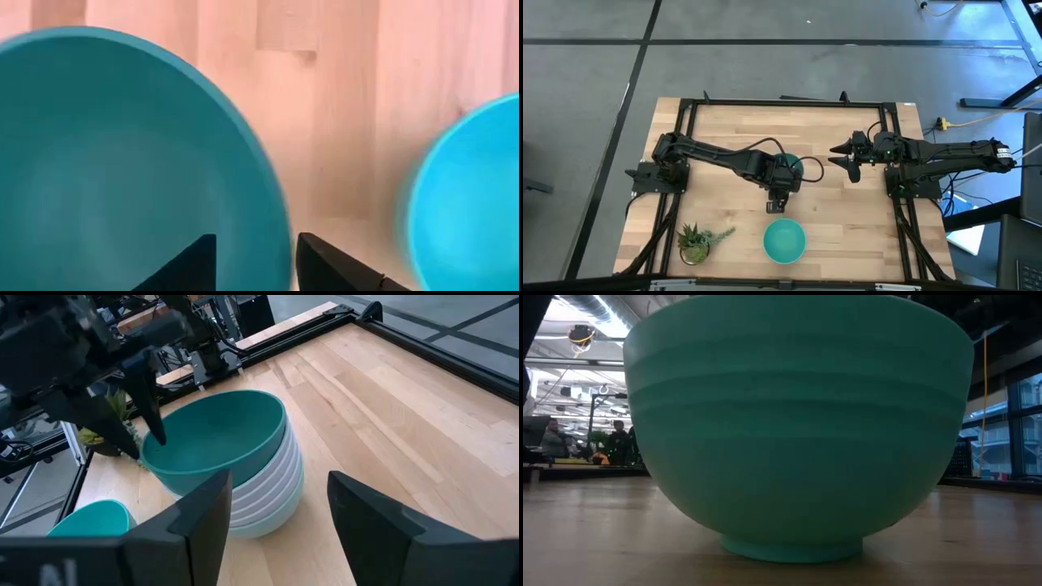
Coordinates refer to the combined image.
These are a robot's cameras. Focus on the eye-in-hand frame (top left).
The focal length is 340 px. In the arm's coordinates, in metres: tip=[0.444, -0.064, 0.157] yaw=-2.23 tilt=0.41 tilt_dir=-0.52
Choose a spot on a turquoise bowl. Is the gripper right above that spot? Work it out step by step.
Turquoise bowl: pixel (490, 210)
Going straight down, the gripper lands at: (250, 225)
Error right in the picture ≈ 0.182 m
Error up in the picture ≈ 0.013 m
Picture right, in the arm's axes = (cos(yaw), sin(yaw)) = (cos(-2.23), sin(-2.23)) = (-0.612, -0.790)
Picture up, in the arm's axes = (-sin(yaw), cos(yaw)) = (0.790, -0.612)
Move = error right · picture right + error up · picture up = 0.182 · (-0.612, -0.790) + 0.013 · (0.790, -0.612) = (-0.101, -0.152) m
Goal = tip + move = (0.444, -0.064) + (-0.101, -0.152) = (0.343, -0.216) m
Distance to move = √((-0.101)² + (-0.152)²) = 0.182 m
Lined up (within 0.02 m)? 0.182 ≥ 0.02, so no
